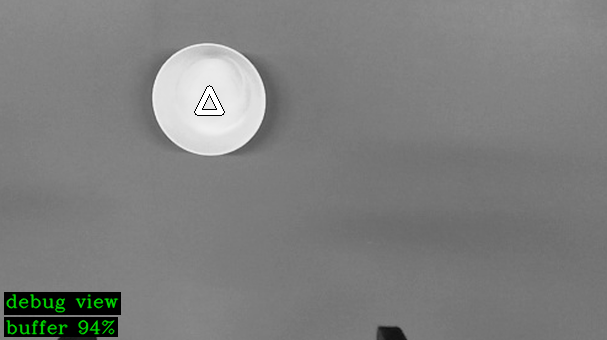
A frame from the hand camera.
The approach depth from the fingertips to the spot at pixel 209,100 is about 39.3cm.
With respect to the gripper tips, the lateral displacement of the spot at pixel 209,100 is 5.7cm left.
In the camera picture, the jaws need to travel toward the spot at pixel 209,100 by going up.
